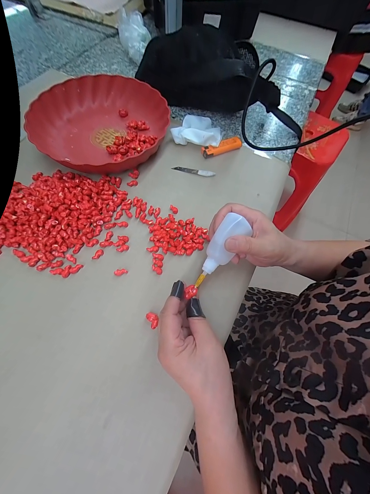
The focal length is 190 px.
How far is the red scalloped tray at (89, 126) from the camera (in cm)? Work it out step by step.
Opposite edges: (24, 124), (169, 124)
Physical size across the line of sight ≈ 28.7 cm
Size in pixels = 169 − 24 = 145 px
Depth = focal length × physical size / size in pixels = 190 × 28.7 / 145 = 37.6 cm
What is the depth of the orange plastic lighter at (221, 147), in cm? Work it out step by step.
Opposite edges: (201, 153), (241, 140)
Physical size across the line of sight ≈ 8.3 cm
Size in pixels = √((241 − 201)² + (153 − 140)²) = 42 px
Depth = focal length × physical size / size in pixels = 190 × 8.3 / 42 = 37.5 cm
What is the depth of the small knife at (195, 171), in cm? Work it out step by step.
Opposite edges: (171, 168), (215, 175)
Physical size across the line of sight ≈ 8.4 cm
Size in pixels = √((215 − 171)² + (175 − 168)²) = 45 px
Depth = focal length × physical size / size in pixels = 190 × 8.4 / 45 = 35.5 cm
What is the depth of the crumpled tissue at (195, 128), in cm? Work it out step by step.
Opposite edges: (170, 129), (221, 132)
Physical size across the line of sight ≈ 10.2 cm
Size in pixels = √((221 − 170)² + (132 − 129)²) = 51 px
Depth = focal length × physical size / size in pixels = 190 × 10.2 / 51 = 38.0 cm
